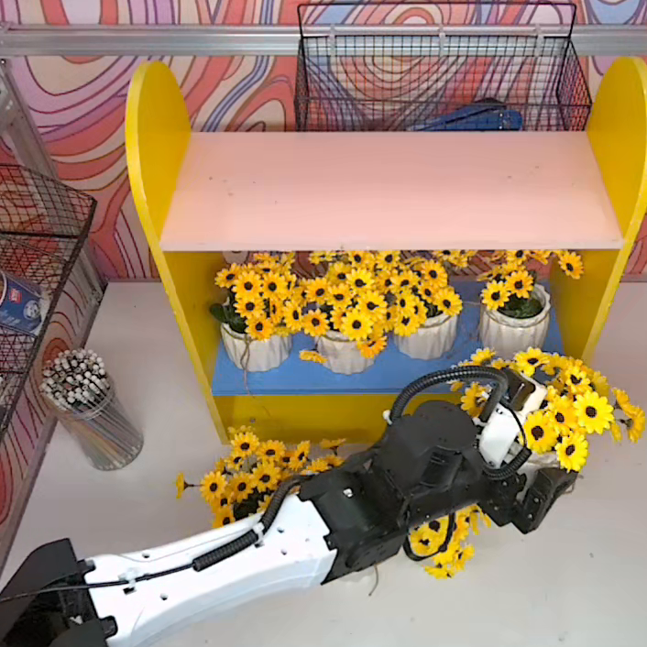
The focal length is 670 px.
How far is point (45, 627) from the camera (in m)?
0.464
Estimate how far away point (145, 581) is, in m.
0.452
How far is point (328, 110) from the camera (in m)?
1.018
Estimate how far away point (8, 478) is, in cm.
99.2
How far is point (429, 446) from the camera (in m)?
0.542
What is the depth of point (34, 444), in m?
1.053
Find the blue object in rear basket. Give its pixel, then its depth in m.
(487, 115), 0.904 m
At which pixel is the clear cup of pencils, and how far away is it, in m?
(78, 386), 0.849 m
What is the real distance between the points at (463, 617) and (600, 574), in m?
0.206
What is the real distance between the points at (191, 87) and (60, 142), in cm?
23.1
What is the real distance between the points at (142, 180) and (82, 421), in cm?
39.1
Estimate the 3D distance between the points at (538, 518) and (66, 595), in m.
0.416
